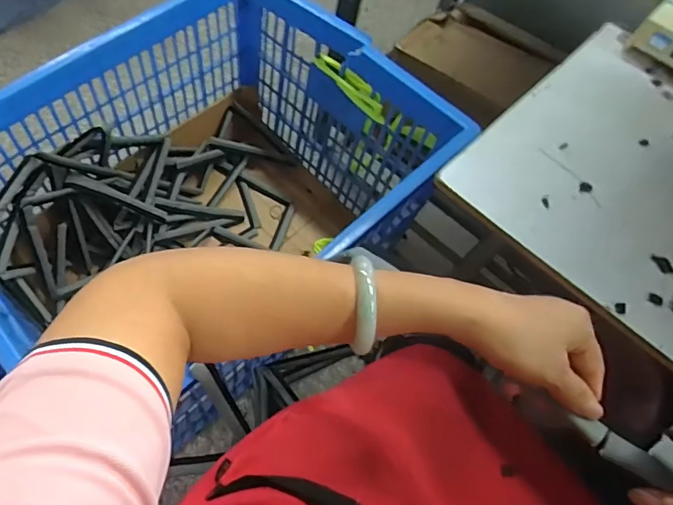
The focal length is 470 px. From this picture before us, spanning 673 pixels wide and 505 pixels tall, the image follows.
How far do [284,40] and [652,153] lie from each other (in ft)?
2.432

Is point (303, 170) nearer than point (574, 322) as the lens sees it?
No

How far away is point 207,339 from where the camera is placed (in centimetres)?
29.0

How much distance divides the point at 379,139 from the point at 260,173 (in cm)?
38.9

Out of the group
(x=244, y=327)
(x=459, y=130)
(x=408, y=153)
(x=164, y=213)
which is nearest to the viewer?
(x=244, y=327)

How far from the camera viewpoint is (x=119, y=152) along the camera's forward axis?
1.055 meters

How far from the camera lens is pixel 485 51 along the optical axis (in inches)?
45.95

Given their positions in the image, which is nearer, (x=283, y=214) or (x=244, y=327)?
(x=244, y=327)

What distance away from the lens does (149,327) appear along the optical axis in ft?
0.816

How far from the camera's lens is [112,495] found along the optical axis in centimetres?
17.6

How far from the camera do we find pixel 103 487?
0.571 ft

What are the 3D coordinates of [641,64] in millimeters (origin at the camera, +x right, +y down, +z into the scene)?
(379, -239, 668)

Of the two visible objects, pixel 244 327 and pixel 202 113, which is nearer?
pixel 244 327

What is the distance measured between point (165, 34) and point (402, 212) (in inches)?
24.04

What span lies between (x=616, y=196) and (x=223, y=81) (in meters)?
0.910

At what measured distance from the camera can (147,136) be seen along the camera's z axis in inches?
42.09

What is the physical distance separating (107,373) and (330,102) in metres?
0.951

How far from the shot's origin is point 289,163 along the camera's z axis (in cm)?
131.9

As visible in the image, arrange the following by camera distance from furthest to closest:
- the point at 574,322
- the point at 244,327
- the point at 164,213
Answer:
the point at 164,213 → the point at 574,322 → the point at 244,327

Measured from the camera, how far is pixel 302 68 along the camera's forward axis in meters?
1.068

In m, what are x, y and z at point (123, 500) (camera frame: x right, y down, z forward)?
(-0.088, 0.102, 0.181)

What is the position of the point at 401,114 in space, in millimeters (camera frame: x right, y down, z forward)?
(120, -268, 948)

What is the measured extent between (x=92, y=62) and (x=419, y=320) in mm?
837
